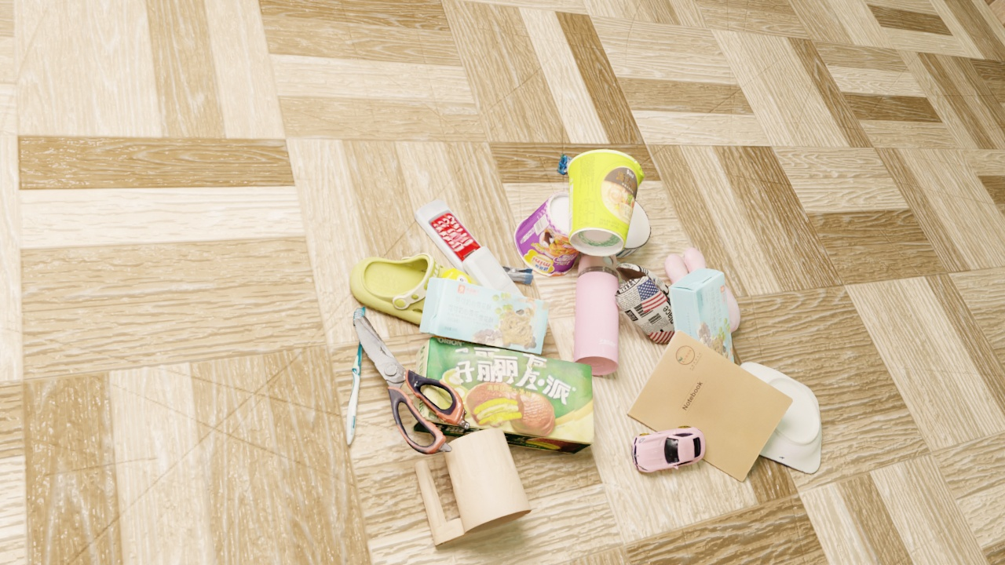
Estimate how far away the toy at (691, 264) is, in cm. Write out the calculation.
Edge pixels: (673, 253), (735, 331)
Real size ≈ 16.4 cm
Apparent size = sqrt((735 - 673)^2 + (331 - 253)^2) = 100 px
Focal length ≈ 720 px
Depth = focal length * real size / apparent size = 720 * 16.4 / 100 = 118.1 cm
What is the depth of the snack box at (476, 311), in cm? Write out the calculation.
Edge pixels: (423, 304), (547, 326)
Real size ≈ 16.8 cm
Apparent size = sqrt((547 - 423)^2 + (326 - 304)^2) = 126 px
Depth = focal length * real size / apparent size = 720 * 16.8 / 126 = 96.0 cm
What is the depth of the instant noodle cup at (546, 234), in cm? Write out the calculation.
Edge pixels: (555, 193), (555, 276)
Real size ≈ 12.7 cm
Apparent size = 276 - 193 = 83 px
Depth = focal length * real size / apparent size = 720 * 12.7 / 83 = 110.2 cm
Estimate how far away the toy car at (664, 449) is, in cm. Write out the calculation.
Edge pixels: (632, 455), (705, 443)
Real size ≈ 10.6 cm
Apparent size = sqrt((705 - 632)^2 + (455 - 443)^2) = 74 px
Depth = focal length * real size / apparent size = 720 * 10.6 / 74 = 103.1 cm
